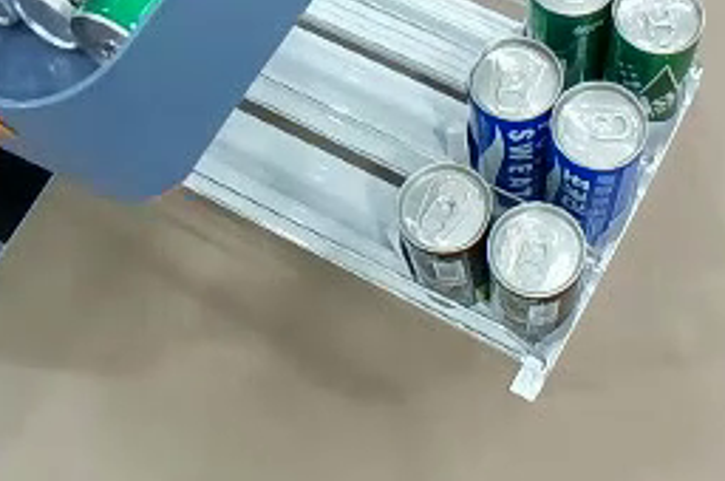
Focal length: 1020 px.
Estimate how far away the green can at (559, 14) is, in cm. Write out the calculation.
Physical size ≈ 4.5 cm
Opposite edges: (531, 14), (610, 14)
Apparent size = 610 − 531 = 79 px
Depth = focal length × physical size / apparent size = 1020 × 4.5 / 79 = 58.1 cm
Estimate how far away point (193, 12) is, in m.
0.438
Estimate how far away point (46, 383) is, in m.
0.672
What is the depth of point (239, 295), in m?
0.671
